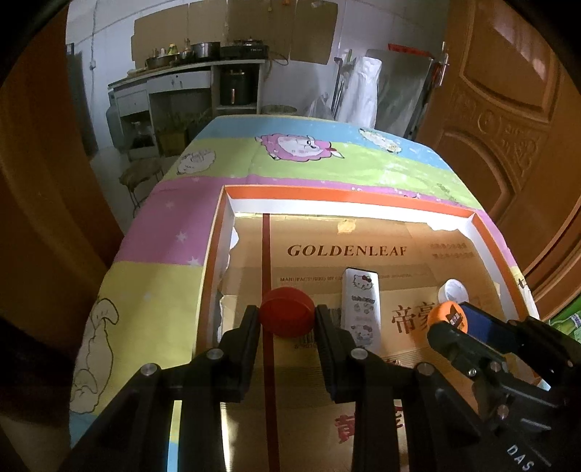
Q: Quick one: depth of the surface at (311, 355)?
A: 125 millimeters.
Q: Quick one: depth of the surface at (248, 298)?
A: 145 millimeters.
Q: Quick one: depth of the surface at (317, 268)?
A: 170 millimeters.
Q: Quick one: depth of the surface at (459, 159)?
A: 603 millimeters.
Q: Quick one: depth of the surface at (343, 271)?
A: 170 millimeters.
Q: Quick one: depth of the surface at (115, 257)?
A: 157 millimeters.
